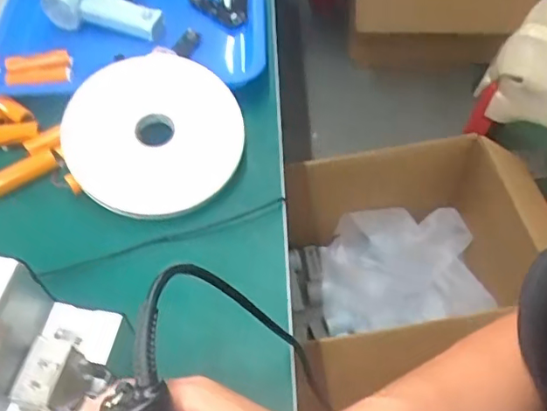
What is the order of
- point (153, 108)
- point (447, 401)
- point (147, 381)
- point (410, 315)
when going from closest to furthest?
point (147, 381), point (447, 401), point (153, 108), point (410, 315)

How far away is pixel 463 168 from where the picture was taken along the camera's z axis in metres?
1.172

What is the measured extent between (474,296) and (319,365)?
53.8cm

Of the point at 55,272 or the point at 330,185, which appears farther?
the point at 330,185

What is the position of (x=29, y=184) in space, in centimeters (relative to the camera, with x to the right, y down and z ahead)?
(-25.7, -2.2, 58.1)

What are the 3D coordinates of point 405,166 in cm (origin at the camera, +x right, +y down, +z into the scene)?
(27.9, -8.2, 117.0)

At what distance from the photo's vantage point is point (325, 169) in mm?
1138

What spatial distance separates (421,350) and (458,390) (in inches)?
20.64

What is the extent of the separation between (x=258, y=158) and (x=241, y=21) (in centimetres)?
21.7

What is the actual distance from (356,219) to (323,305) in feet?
0.708

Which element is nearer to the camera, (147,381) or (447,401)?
(147,381)

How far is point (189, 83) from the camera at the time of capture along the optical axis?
1.922 ft

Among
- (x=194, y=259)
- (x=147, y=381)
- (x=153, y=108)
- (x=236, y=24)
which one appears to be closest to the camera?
(x=147, y=381)

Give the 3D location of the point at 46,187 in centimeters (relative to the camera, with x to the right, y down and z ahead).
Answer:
(-23.4, -1.8, 56.9)

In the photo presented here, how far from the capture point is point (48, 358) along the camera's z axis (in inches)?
14.60

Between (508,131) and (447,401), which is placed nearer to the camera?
(447,401)

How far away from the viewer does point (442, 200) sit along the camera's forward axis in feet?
4.122

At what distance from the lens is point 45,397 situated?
0.360 m

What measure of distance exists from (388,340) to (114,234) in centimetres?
50.8

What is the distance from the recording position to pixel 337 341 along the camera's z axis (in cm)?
87.8

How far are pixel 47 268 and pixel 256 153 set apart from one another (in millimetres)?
239

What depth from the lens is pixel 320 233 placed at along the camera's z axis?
4.529ft

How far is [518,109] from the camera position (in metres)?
1.093
